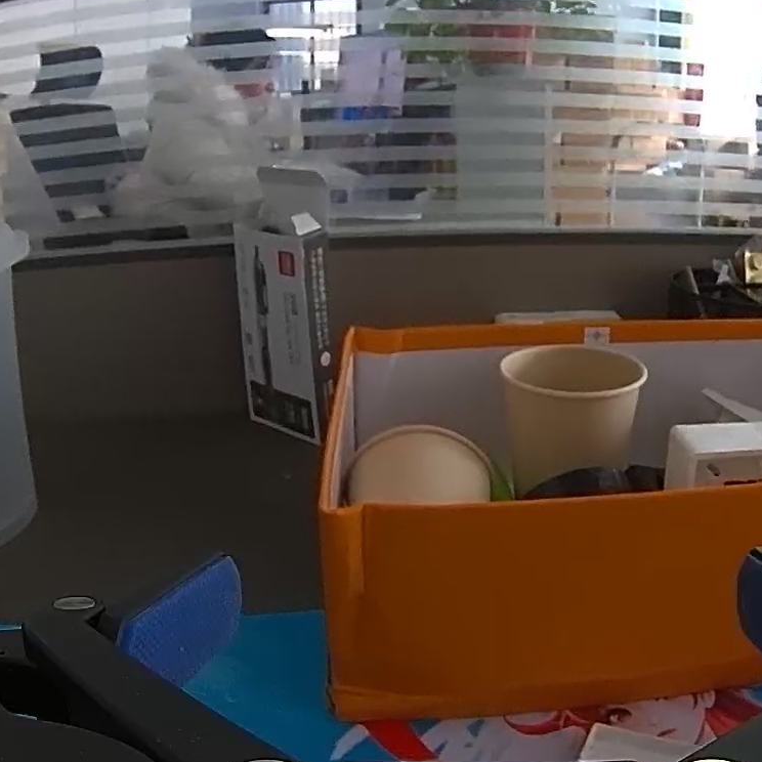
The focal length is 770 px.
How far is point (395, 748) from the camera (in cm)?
26.7
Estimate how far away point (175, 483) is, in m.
0.457
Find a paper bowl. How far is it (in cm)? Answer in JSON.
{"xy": [418, 468], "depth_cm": 34.0}
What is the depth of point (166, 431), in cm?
52.3
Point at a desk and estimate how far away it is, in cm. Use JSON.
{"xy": [131, 471], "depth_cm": 46.7}
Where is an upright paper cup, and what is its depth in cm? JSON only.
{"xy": [570, 415], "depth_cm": 35.9}
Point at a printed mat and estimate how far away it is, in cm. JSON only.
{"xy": [490, 733], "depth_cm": 27.6}
